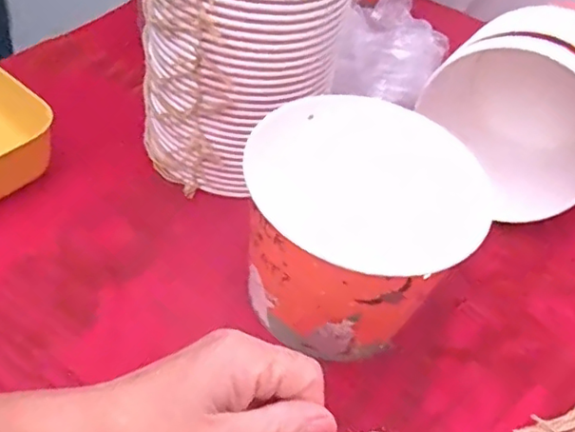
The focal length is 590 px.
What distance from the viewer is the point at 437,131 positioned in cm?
43.3

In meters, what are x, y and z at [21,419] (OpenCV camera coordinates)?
(-0.126, 0.096, 0.274)

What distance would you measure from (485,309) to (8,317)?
0.393 metres

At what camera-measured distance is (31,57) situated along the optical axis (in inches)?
25.71

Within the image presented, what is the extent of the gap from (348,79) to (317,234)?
0.275 m

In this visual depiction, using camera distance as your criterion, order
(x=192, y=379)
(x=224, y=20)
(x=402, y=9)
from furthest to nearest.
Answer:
(x=402, y=9)
(x=224, y=20)
(x=192, y=379)

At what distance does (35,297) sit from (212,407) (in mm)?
244

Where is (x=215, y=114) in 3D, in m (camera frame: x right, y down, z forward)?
(-0.059, -0.083, 0.479)

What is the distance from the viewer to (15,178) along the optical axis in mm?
487

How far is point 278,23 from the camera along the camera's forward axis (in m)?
0.431

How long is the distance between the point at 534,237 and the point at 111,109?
1.422 ft

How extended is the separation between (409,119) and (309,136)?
0.252ft

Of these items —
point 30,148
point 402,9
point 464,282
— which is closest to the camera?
point 30,148

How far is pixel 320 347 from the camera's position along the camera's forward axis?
43.3cm

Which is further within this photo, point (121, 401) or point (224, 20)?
point (224, 20)

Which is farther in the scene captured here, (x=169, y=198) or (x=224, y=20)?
(x=169, y=198)

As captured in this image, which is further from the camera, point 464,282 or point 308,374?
point 464,282

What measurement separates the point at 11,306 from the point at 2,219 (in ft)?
0.261

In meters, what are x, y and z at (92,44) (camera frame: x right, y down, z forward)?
(-0.228, -0.201, 0.682)

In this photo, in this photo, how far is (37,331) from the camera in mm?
428

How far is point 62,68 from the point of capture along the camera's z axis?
0.629 m

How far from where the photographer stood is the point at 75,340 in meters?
0.430

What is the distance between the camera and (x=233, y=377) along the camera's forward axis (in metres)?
0.257
